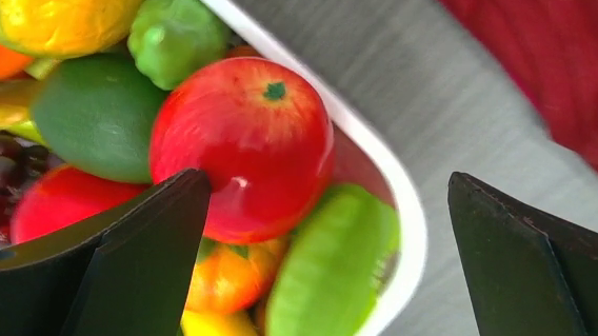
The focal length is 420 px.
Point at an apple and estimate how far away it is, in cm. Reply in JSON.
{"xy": [245, 120], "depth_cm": 15.4}
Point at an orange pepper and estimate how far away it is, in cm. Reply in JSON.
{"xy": [232, 278], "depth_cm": 20.2}
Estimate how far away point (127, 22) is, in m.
0.199
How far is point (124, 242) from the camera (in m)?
0.088
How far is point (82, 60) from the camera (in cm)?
20.0
